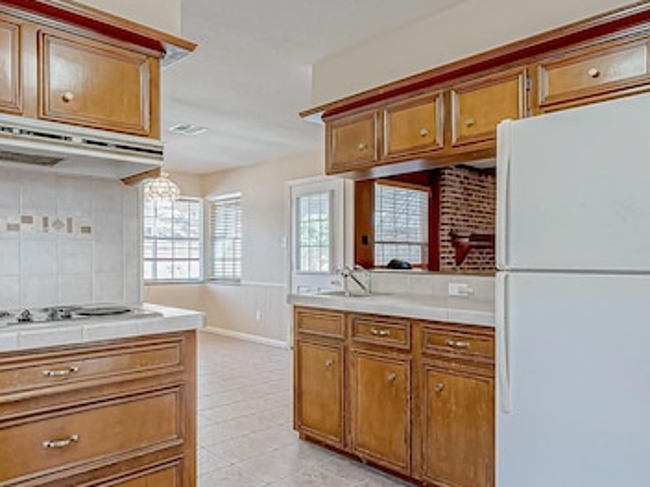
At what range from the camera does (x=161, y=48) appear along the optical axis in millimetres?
2265

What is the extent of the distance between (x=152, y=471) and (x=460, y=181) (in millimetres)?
2601

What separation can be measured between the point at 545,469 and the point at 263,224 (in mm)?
5244

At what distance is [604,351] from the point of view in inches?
70.6

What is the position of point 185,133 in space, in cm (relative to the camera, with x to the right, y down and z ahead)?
(-152, -118, 520)

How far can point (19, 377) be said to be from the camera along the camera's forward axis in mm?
1578

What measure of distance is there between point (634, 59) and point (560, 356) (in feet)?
4.29

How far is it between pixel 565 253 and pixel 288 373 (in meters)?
3.64

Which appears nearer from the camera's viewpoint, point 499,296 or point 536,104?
point 499,296

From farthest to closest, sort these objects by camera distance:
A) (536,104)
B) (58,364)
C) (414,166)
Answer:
1. (414,166)
2. (536,104)
3. (58,364)

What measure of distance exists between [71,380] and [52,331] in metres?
0.21

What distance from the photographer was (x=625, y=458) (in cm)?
174

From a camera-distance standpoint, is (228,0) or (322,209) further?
(322,209)

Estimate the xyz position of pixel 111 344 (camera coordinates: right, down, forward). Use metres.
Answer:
(-0.83, 0.39, 1.82)

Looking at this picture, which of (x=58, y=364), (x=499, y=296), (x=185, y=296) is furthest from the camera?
(x=185, y=296)

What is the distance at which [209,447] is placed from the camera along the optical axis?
10.2 ft

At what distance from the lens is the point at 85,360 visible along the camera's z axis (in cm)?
174

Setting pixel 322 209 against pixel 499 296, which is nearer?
pixel 499 296

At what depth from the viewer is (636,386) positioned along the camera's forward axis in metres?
1.73

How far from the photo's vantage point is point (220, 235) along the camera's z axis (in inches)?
297

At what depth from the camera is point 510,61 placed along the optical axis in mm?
2567

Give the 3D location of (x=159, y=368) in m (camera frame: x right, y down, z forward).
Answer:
(-0.69, 0.52, 1.97)

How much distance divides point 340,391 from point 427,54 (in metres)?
2.04
